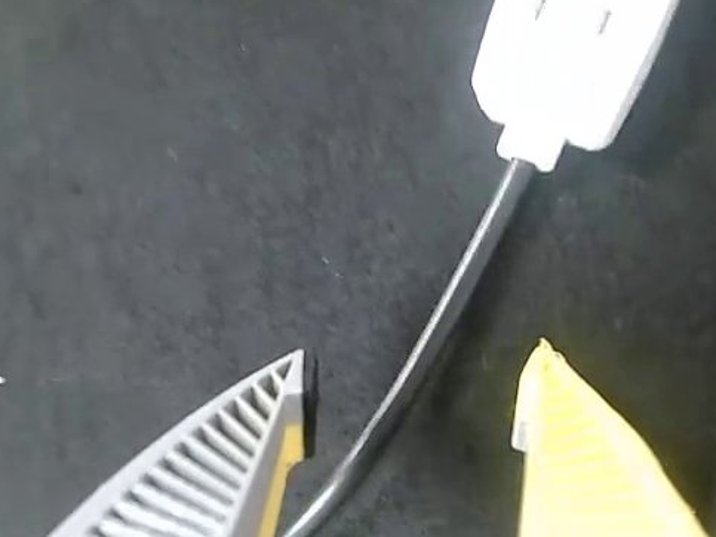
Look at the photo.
<question>Between the spot at pixel [105, 11] and the spot at pixel [355, 460], which is further from where the shot was taken?</question>
<answer>the spot at pixel [105, 11]</answer>
<question>Between the spot at pixel [495, 444] and the spot at pixel [220, 254], which is further from where the shot was taken?</question>
<answer>the spot at pixel [220, 254]</answer>
<question>Between the spot at pixel [470, 162] and the spot at pixel [516, 14], which is further from where the shot was taken?</question>
<answer>the spot at pixel [470, 162]</answer>
<question>Now find how far the spot at pixel [547, 301] is from the spot at pixel [105, 11]. Round it.</question>
<answer>15 centimetres</answer>
<question>Judge whether the spot at pixel [547, 301] lies more than 8 centimetres away from the camera.</question>
<answer>yes</answer>
